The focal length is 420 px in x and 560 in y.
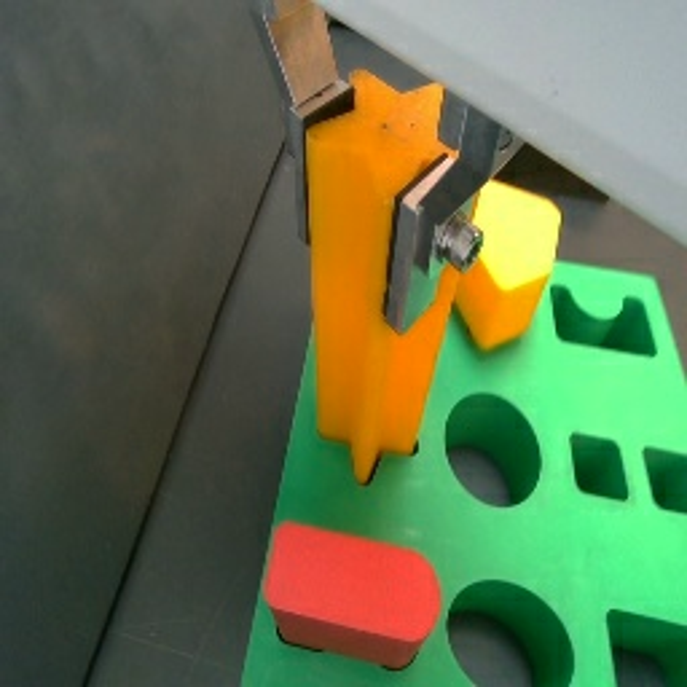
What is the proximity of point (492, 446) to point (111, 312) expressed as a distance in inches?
10.05

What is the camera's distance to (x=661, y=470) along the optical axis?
0.781 ft

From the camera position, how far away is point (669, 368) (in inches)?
10.03

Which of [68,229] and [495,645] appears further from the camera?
[68,229]

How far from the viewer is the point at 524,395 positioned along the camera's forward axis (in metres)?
0.25

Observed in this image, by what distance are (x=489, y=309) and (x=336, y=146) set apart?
0.14m

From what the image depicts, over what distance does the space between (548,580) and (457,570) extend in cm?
4.3

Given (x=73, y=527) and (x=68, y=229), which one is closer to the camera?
(x=73, y=527)

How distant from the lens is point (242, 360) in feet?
1.05

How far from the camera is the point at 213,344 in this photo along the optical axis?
0.33 meters

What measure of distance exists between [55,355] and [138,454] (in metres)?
0.07

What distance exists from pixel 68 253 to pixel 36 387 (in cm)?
6.6

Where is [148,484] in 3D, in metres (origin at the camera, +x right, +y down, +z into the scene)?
(-0.119, 0.066, 0.268)

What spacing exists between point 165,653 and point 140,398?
0.381ft

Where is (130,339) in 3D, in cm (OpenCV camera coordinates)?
(-13.6, -0.3, 27.7)

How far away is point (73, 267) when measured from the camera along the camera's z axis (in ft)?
0.85

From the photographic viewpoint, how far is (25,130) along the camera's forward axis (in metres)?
0.26

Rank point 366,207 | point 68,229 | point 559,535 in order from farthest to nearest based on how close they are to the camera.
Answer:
point 68,229 > point 559,535 > point 366,207

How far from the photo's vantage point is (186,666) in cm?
22.8

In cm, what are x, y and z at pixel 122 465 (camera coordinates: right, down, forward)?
(-13.2, 5.5, 25.8)

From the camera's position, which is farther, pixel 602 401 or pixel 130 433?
pixel 130 433

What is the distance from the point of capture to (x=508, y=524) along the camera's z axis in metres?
0.21

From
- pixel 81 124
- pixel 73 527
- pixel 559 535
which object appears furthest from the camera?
pixel 81 124
